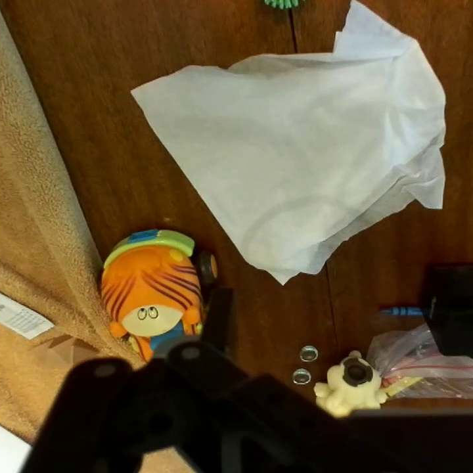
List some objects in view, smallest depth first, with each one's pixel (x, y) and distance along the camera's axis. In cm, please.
orange-haired toy figure: [151, 290]; 36.4 cm
white tissue paper: [294, 156]; 36.6 cm
cream toy animal: [352, 384]; 44.2 cm

